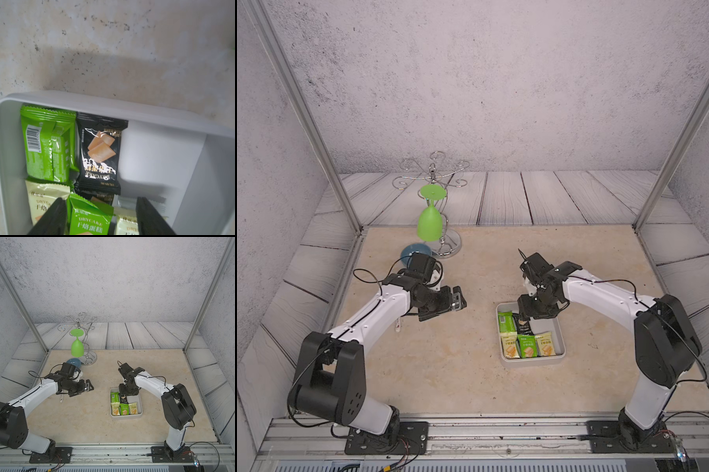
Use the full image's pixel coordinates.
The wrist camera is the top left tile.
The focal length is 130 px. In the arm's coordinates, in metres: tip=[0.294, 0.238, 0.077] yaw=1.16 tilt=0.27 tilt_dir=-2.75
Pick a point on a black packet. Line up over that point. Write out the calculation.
Black packet: pixel (100, 155)
Spot straight below the gripper: (111, 162)
Offset right in the image ≈ -0.012 m
Offset up in the image ≈ 0.007 m
Image right, in the arm's axes = (cos(yaw), sin(yaw)) = (cos(1.16), sin(1.16)) = (0.399, 0.917)
Image up, in the arm's axes = (-sin(yaw), cos(yaw)) = (-0.917, 0.399)
Move = offset right × image right + offset up × image up = -0.012 × (0.399, 0.917) + 0.007 × (-0.917, 0.399) = (-0.011, -0.008) m
Target = tip + move = (0.294, 0.238) + (-0.011, -0.008) = (0.283, 0.230) m
Distance to move = √((-0.011)² + (-0.008)²) = 0.014 m
Lined up before moving (within 0.02 m)? 0.014 < 0.02, so yes
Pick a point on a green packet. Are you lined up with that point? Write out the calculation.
Green packet: pixel (89, 220)
Spot straight below the gripper: (111, 162)
Offset right in the image ≈ -0.020 m
Offset up in the image ≈ -0.059 m
Image right, in the arm's axes = (cos(yaw), sin(yaw)) = (cos(1.16), sin(1.16)) = (0.399, 0.917)
Image up, in the arm's axes = (-sin(yaw), cos(yaw)) = (-0.917, 0.399)
Move = offset right × image right + offset up × image up = -0.020 × (0.399, 0.917) + (-0.059) × (-0.917, 0.399) = (0.046, -0.042) m
Target = tip + move = (0.294, 0.238) + (0.046, -0.042) = (0.340, 0.196) m
Distance to move = √(0.046² + (-0.042)²) = 0.062 m
Lined up (within 0.02 m)? 0.062 ≥ 0.02, so no
